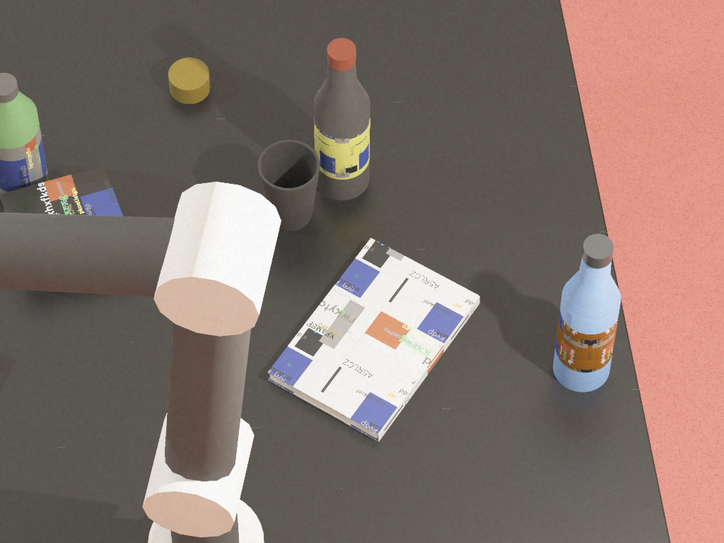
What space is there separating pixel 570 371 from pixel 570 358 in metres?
0.026

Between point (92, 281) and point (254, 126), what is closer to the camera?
point (92, 281)

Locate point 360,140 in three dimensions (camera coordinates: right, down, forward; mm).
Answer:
(-2, -140, 2817)

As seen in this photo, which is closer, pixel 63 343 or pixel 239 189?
pixel 239 189

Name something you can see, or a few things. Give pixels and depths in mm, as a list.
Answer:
- bottle [342,126]: 2784 mm
- book [374,339]: 2783 mm

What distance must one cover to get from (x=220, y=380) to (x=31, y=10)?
2.886 feet

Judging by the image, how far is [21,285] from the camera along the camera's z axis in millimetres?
2279

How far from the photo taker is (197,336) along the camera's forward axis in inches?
88.14

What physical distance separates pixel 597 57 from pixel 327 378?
3.920 ft

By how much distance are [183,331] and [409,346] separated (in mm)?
568

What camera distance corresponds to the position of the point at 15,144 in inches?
110.19

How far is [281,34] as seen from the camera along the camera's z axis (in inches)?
119.12

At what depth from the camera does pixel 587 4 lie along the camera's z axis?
3.862 meters

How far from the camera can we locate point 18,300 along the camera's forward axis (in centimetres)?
282.6

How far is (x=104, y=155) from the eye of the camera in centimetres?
293.1

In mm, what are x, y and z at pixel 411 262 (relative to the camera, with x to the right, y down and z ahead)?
(54, -10, 2836)

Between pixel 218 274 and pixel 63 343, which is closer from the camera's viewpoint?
pixel 218 274

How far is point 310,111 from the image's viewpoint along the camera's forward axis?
9.730ft
